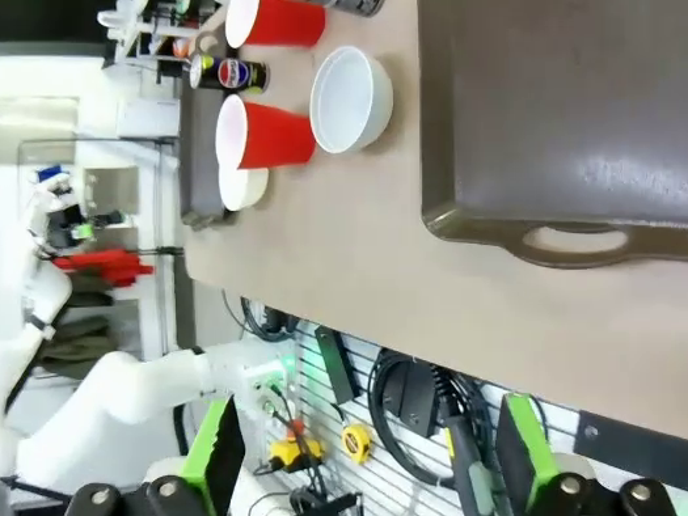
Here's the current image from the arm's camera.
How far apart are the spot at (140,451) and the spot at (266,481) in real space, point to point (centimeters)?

Approx. 342.9 cm

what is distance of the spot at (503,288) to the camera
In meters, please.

Approx. 0.385 m

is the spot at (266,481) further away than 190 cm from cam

No

